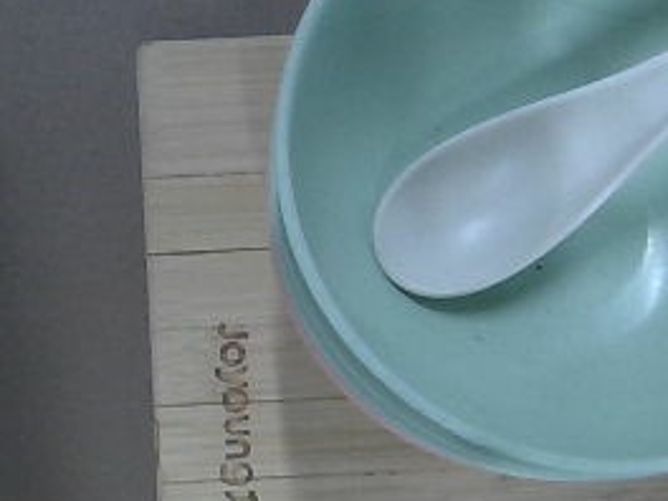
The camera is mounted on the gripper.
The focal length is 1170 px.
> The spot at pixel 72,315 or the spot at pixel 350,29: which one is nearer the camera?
the spot at pixel 350,29
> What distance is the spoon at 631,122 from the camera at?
28.1 centimeters
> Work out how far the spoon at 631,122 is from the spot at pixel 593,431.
7.2 centimeters
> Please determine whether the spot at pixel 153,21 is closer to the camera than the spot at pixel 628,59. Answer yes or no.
no
